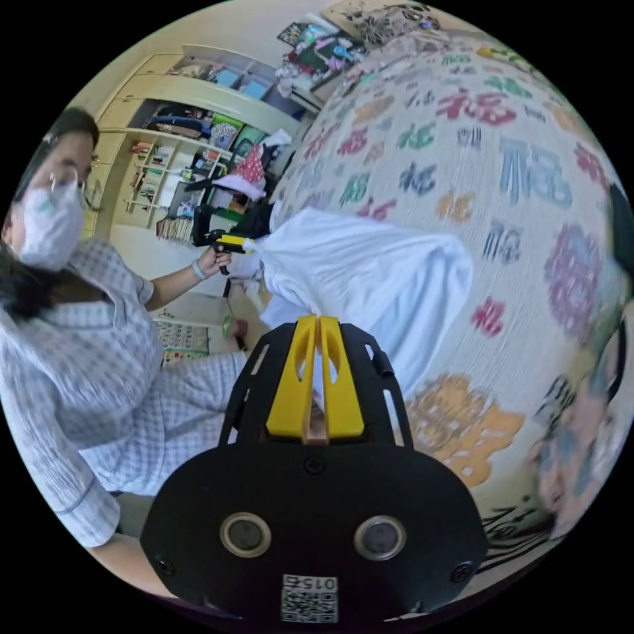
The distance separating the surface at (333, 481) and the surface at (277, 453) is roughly 2 cm.
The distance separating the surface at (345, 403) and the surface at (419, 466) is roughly 4 cm.
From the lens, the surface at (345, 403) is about 7 cm away.
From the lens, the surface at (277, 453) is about 5 cm away.
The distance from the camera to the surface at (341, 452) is 5 cm.
